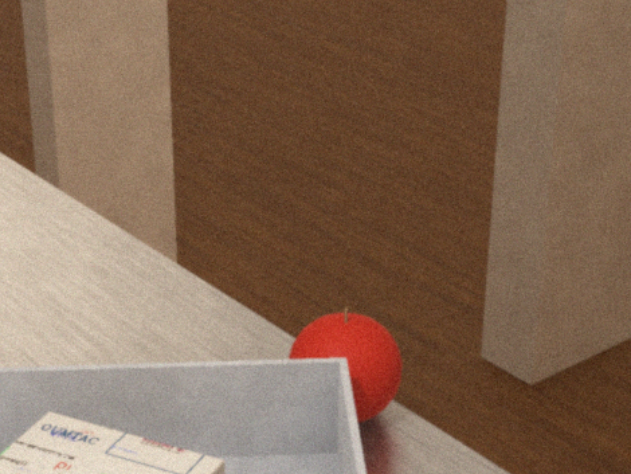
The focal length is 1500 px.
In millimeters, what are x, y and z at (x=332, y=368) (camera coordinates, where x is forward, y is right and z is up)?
(986, 11, -86)

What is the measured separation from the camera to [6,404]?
3.216 ft

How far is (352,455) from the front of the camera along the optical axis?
0.900 metres

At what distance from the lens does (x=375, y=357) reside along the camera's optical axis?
1.018m

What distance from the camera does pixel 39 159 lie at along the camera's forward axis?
2.443 metres

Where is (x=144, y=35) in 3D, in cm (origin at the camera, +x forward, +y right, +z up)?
(241.8, -27.2, 32.0)

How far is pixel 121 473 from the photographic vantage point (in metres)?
0.869

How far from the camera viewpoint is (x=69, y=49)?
7.666 feet

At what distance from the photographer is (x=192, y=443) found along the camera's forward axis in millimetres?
1004

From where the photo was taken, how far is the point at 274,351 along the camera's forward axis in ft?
3.750

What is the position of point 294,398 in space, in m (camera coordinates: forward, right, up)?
(0.994, -0.014, -0.107)

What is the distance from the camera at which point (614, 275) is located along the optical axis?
8.474 ft

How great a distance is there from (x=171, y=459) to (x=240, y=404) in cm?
11.9
